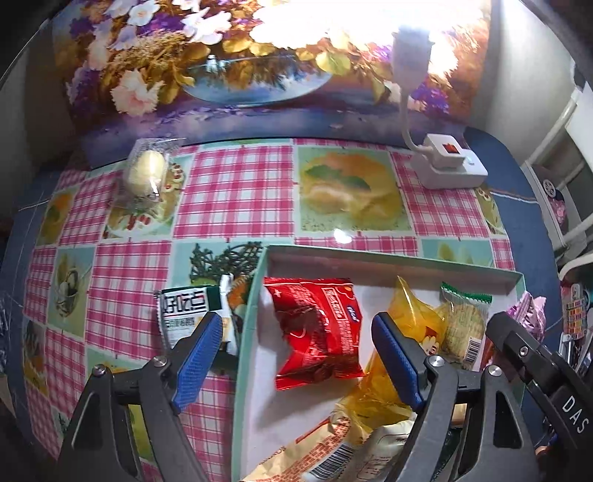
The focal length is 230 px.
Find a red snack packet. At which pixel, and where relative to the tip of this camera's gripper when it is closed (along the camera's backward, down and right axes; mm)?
(318, 330), offset (-10, 14, 15)

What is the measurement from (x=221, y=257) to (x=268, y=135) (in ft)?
0.533

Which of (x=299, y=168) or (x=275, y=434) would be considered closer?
(x=275, y=434)

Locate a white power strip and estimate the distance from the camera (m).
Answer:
(448,167), 0.206 m

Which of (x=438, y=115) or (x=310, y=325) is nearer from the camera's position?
(x=310, y=325)

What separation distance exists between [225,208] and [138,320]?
14.5 centimetres

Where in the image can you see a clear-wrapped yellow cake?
(146, 171)

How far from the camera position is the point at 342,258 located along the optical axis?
0.178 metres

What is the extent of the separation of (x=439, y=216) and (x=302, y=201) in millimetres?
157

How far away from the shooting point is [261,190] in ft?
0.747

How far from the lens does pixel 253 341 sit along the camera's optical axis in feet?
0.555

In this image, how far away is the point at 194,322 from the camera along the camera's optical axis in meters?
0.155

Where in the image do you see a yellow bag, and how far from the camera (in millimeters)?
[410, 323], 134 millimeters

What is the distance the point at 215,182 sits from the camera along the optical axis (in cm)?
23.3

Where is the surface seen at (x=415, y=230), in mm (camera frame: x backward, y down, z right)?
(-211, -25, 123)

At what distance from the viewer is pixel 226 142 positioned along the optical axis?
256 mm

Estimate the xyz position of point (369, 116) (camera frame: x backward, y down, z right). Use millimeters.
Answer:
(-227, -165, 89)

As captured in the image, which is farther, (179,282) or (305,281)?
(179,282)

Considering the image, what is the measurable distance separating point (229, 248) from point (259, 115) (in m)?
0.162

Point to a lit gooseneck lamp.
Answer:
(410, 41)

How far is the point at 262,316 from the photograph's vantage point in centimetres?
18.1

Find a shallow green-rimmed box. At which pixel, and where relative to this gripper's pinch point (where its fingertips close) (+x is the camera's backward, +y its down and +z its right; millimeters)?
[389, 259], offset (-43, -31, 76)

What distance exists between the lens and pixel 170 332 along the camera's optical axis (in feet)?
0.497
